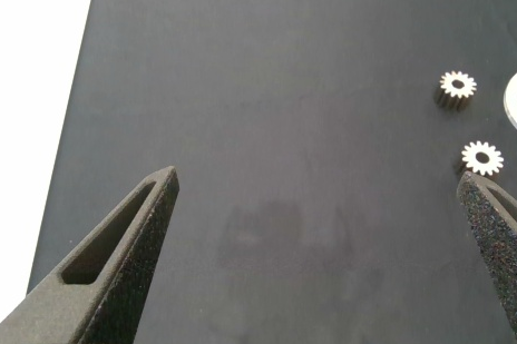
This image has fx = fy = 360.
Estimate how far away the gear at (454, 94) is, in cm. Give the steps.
Real size ≈ 4.5 cm
Edge pixels: (450, 108), (462, 72)
Apparent size = sqrt((462 - 450)^2 + (108 - 72)^2) = 38 px
Distance = focal length * real size / apparent size = 360 * 4.5 / 38 = 42.6 cm
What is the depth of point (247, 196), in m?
0.391
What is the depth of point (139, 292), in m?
0.090
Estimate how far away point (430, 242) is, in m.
0.364
